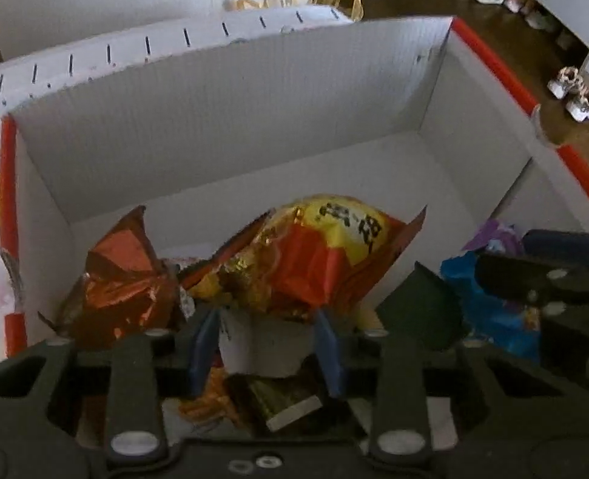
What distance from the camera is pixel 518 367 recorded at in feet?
0.276

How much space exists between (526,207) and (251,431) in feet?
0.648

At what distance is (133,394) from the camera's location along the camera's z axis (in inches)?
2.93

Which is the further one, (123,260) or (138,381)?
(123,260)

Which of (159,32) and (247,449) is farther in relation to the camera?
(159,32)

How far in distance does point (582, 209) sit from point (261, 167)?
206 millimetres

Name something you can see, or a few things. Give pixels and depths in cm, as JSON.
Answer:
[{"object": "white cardboard box", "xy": [249, 97], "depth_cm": 25.4}, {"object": "black packet", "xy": [279, 401], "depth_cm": 19.3}, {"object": "copper foil bag", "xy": [122, 286], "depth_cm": 17.1}]

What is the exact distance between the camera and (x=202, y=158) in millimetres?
279

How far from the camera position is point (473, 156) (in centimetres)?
28.2

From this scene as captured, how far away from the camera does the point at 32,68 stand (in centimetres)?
35.7

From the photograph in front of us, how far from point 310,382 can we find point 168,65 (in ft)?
0.565

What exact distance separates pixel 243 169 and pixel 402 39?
136 mm

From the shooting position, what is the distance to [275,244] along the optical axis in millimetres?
209

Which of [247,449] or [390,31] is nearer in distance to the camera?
[247,449]

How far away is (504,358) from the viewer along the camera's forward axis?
8.8 centimetres

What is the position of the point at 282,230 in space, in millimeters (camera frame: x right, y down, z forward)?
(-6, -4, 210)

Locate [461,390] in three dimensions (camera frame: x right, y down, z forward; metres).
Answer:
(0.036, 0.033, 0.089)

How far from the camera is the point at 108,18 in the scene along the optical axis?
37.78 inches
